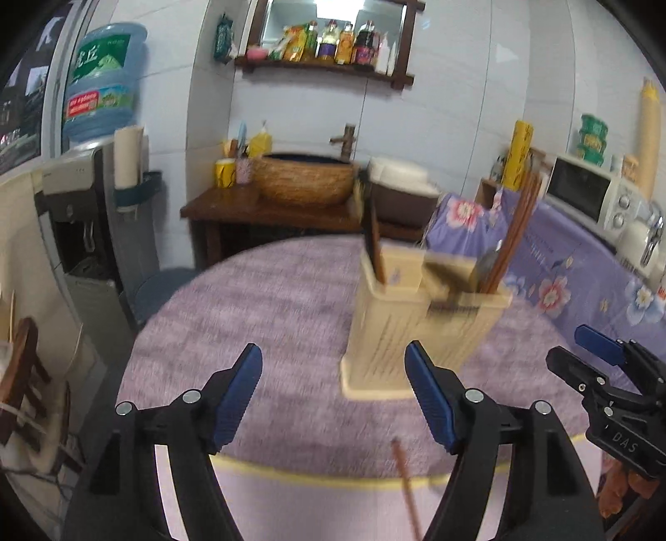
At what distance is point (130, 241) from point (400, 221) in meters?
0.87

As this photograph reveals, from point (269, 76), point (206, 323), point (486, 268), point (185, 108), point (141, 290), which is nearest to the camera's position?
point (486, 268)

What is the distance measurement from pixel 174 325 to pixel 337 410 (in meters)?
0.24

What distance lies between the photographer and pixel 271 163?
2.257ft

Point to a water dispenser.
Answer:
[91,199]

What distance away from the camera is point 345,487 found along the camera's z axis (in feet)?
0.58

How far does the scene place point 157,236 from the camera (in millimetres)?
786

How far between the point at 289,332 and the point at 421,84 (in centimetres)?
117.7

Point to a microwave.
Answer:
(582,195)

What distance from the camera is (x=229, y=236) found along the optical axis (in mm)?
863

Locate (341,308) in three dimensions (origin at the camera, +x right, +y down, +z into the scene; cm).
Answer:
(1.2, 4.5, 39.5)

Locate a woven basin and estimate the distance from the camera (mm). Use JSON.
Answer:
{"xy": [306, 182], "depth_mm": 707}

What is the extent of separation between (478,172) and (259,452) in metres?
1.42

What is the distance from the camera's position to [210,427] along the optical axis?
6.2 cm

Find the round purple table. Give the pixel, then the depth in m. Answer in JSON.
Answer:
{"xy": [266, 316], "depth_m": 0.354}

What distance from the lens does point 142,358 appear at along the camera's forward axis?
0.24 metres

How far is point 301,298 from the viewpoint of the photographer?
0.40 meters

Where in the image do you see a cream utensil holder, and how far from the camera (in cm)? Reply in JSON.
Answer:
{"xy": [416, 316], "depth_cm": 19.5}

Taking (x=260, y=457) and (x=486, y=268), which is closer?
(x=260, y=457)

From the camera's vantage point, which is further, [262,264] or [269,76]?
[269,76]

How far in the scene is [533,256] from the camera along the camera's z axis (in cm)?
75.2

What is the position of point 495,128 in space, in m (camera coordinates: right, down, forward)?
(0.833, -0.780, 0.950)
